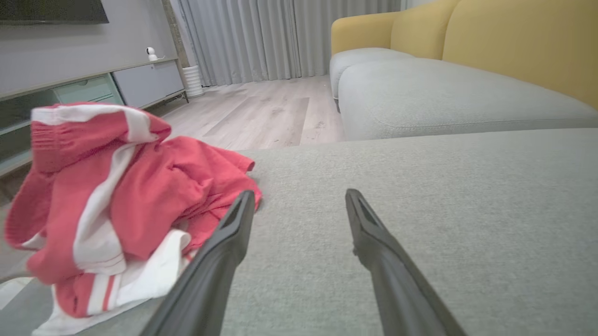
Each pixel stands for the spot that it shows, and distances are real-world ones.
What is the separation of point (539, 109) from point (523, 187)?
46.7cm

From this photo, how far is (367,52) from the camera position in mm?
1869

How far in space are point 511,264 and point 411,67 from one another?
1011 mm

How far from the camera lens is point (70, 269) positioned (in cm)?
16.2

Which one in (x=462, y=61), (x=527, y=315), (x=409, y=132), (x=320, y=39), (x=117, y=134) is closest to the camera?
(x=527, y=315)

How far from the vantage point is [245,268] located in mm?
185

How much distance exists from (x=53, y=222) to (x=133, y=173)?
6.5cm

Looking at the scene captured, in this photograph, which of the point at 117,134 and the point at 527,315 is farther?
the point at 117,134

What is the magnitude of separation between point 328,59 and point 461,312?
365.9 centimetres

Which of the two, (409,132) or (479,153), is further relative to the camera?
(409,132)

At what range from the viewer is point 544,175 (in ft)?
0.753

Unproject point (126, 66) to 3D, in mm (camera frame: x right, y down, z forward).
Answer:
(-1402, -909, 1798)

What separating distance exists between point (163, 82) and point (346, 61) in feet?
5.962

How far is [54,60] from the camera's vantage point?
156.9cm

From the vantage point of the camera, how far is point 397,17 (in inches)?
85.87

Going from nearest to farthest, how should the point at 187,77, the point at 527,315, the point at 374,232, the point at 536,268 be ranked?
the point at 374,232
the point at 527,315
the point at 536,268
the point at 187,77

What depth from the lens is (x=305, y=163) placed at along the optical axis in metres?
0.327

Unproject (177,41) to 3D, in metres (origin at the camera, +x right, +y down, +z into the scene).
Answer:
(-1.497, -1.687, 2.747)

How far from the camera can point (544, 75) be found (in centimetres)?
68.5

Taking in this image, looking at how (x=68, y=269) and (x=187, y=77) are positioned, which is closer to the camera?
(x=68, y=269)

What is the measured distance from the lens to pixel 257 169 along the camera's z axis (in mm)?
332

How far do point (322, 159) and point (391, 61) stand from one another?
3.617 ft

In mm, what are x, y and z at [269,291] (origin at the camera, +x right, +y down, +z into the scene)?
(-21, 82, 166)
